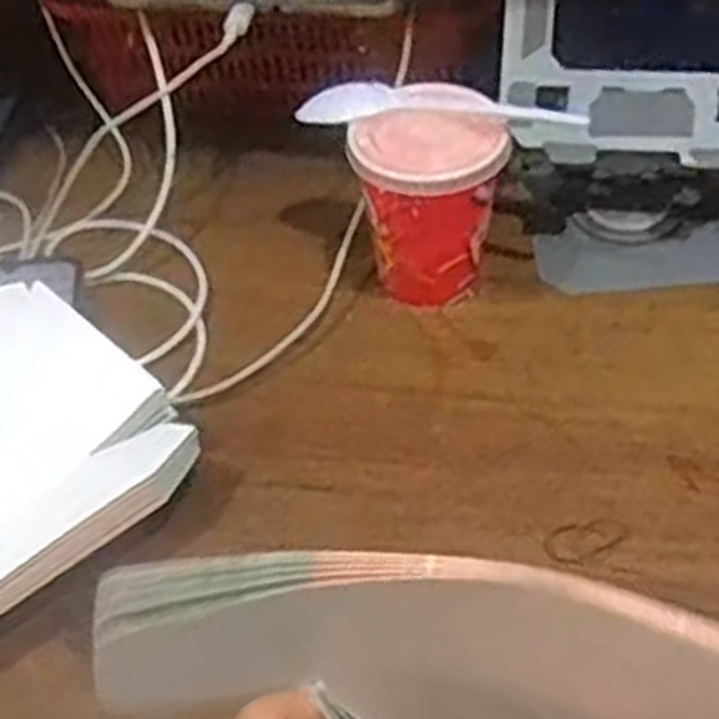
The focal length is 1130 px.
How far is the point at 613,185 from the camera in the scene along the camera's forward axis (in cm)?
65.7

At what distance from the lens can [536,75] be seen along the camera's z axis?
1.977 feet

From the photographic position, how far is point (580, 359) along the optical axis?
571mm

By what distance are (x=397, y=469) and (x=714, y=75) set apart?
0.26 metres

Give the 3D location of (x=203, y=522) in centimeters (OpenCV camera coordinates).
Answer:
(-7.3, 7.6, 52.1)

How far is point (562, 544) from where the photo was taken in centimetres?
49.0

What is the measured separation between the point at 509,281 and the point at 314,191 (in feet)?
0.44

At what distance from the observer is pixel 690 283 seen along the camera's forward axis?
0.60 m

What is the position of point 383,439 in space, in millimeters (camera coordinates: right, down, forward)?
(11, 39, 545)

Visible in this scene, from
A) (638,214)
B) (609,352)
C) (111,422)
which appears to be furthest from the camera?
(638,214)

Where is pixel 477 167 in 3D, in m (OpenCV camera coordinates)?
(0.057, -0.091, 0.557)

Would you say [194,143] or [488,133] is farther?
[194,143]

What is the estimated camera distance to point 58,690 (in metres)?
0.46

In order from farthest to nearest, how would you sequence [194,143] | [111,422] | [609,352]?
[194,143]
[609,352]
[111,422]

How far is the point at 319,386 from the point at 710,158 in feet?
0.77

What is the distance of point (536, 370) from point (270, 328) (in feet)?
0.48

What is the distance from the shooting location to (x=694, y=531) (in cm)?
48.6

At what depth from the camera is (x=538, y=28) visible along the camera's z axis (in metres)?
0.60

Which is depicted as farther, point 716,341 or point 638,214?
point 638,214

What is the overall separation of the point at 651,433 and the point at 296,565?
0.41 metres

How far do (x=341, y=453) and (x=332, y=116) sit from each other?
16.9 cm

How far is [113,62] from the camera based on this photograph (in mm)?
687

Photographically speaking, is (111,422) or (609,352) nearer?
(111,422)
